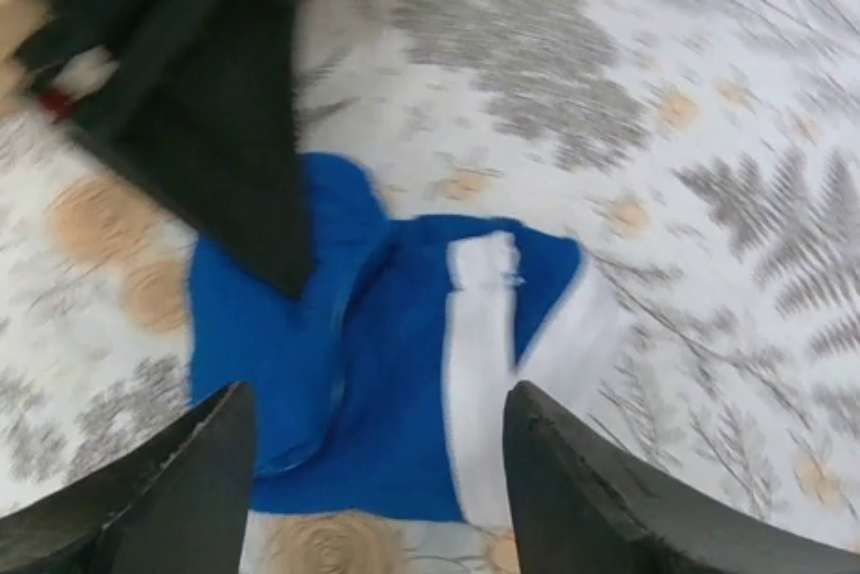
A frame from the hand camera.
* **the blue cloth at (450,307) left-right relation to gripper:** right
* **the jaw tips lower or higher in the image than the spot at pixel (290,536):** higher
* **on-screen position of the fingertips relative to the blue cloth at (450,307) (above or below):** below
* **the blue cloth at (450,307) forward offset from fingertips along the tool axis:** 73 millimetres
